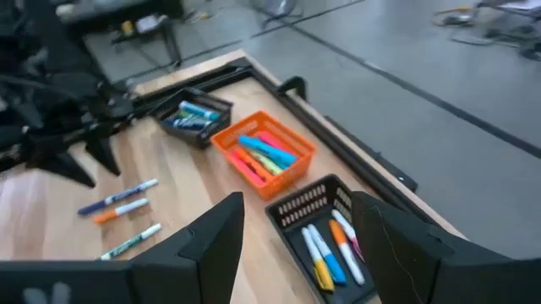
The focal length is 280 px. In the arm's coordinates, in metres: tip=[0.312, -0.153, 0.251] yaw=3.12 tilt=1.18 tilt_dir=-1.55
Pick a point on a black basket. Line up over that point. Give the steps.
Black basket: at (196, 138)
Going straight down, the gripper lands: below the image
Gap right in the image ≈ -0.172 m
Gap up in the image ≈ 0.321 m
Image right, in the arm's axes = (cos(yaw), sin(yaw)) = (cos(3.12), sin(3.12)) = (-1.000, 0.022)
Image up, in the arm's axes = (-sin(yaw), cos(yaw)) = (-0.022, -1.000)
Move = gap right × image right + gap up × image up = -0.172 × (-1.000, 0.022) + 0.321 × (-0.022, -1.000) = (0.165, -0.325) m
Target = tip + move = (0.312, -0.153) + (0.165, -0.325) = (0.477, -0.478) m
Length of the move = √(0.165² + (-0.325)²) = 0.364 m
Lined up to begin with (within 0.02 m)? 0.364 ≥ 0.02, so no
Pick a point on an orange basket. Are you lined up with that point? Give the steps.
Orange basket: at (259, 122)
Going straight down, the gripper lands: below the image
Gap right in the image ≈ -0.054 m
Gap up in the image ≈ 0.349 m
Image right, in the arm's axes = (cos(yaw), sin(yaw)) = (cos(3.12), sin(3.12)) = (-1.000, 0.022)
Image up, in the arm's axes = (-sin(yaw), cos(yaw)) = (-0.022, -1.000)
Move = gap right × image right + gap up × image up = -0.054 × (-1.000, 0.022) + 0.349 × (-0.022, -1.000) = (0.046, -0.350) m
Target = tip + move = (0.312, -0.153) + (0.046, -0.350) = (0.358, -0.503) m
Length of the move = √(0.046² + (-0.350)²) = 0.353 m
Lined up (within 0.02 m)? 0.353 ≥ 0.02, so no
